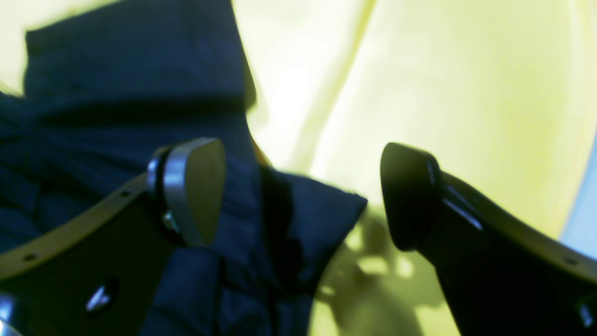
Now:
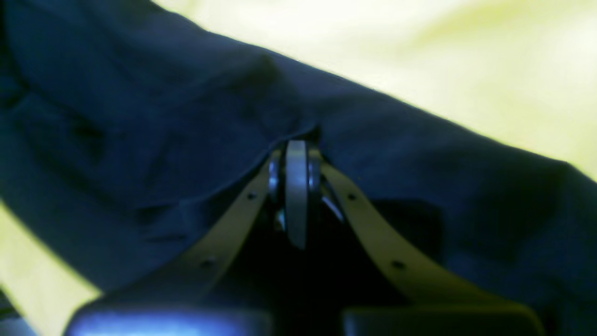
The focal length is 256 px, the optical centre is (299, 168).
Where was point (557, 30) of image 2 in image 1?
[274, 81]
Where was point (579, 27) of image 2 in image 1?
[287, 77]
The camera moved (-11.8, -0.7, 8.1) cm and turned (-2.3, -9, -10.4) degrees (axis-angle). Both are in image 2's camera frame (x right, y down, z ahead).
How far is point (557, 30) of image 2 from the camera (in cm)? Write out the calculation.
Same point in image 1: (274, 81)
Lens distortion: too large to triangulate
Estimated depth ~ 14.2 cm
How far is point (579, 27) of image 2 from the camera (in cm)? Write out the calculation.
Same point in image 1: (287, 77)
Lens distortion: too large to triangulate
Estimated depth ~ 14.0 cm
